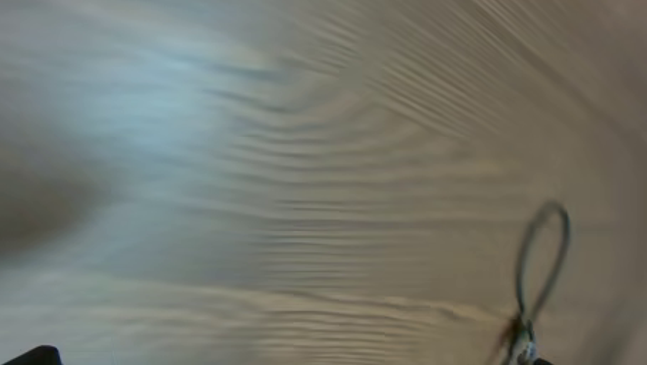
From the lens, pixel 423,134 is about thirty-two centimetres away.
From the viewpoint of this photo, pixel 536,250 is forty-six centimetres away.
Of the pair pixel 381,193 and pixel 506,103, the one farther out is pixel 506,103.
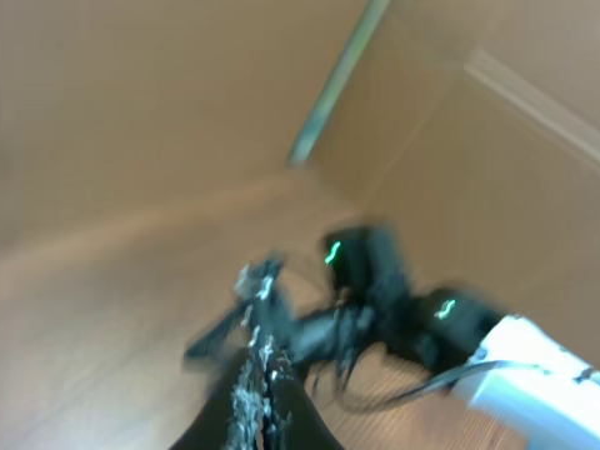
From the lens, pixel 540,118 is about seventy-five centimetres away.
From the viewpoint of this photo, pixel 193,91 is sixty-eight centimetres away.
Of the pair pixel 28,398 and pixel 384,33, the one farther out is pixel 384,33.
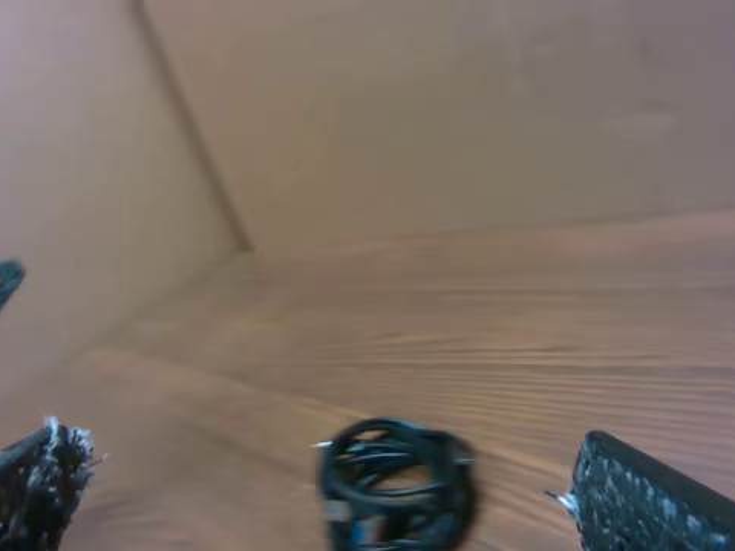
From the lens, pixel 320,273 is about eighty-two centimetres away.
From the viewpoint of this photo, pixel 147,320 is ninety-four centimetres away.
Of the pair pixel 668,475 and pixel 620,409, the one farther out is pixel 620,409.
